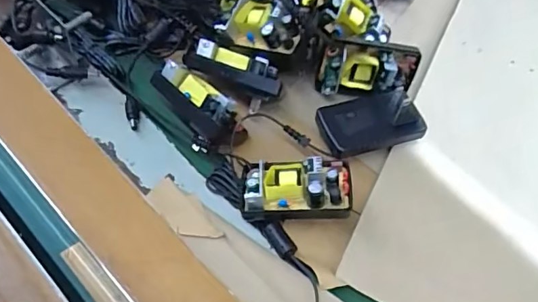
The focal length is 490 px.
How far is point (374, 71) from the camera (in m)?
0.40
